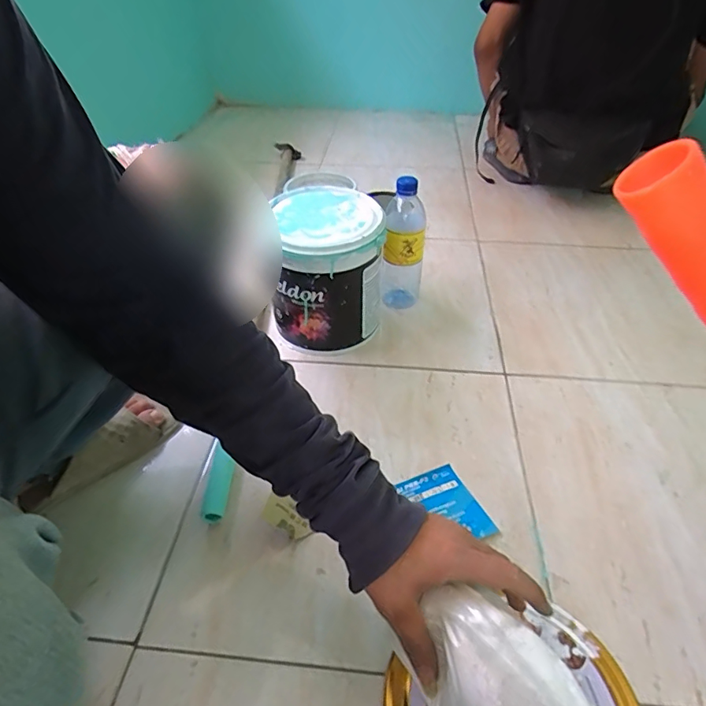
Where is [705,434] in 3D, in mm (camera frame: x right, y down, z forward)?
(488, 113, 648)

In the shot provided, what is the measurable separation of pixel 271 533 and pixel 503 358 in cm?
43.7

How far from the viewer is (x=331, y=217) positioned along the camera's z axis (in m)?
0.671

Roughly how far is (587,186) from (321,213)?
2.547 ft

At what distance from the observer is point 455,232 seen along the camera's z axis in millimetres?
1037

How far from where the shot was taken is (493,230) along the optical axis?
103.6 centimetres

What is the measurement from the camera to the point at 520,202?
1.159 m

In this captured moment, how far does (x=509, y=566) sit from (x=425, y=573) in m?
0.061

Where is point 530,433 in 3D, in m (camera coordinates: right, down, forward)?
(0.239, 0.109, 0.630)

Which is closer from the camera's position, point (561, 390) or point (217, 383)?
point (217, 383)

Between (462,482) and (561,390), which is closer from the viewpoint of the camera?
(462,482)

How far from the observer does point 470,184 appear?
1.257 meters

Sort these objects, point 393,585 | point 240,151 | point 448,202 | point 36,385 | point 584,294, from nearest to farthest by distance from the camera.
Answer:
point 393,585
point 36,385
point 584,294
point 448,202
point 240,151

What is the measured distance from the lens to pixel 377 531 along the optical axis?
12.82 inches

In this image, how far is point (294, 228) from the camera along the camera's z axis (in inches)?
25.22

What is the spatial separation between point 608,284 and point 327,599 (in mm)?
787

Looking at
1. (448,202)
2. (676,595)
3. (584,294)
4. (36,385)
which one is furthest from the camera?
(448,202)

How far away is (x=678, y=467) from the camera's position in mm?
596

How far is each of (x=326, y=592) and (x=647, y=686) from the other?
0.302 m

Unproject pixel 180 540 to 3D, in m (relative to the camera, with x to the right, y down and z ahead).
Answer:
(-0.189, 0.205, 0.510)

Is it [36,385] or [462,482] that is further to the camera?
[462,482]

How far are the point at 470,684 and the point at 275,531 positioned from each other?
0.270 m

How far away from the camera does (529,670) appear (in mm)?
286
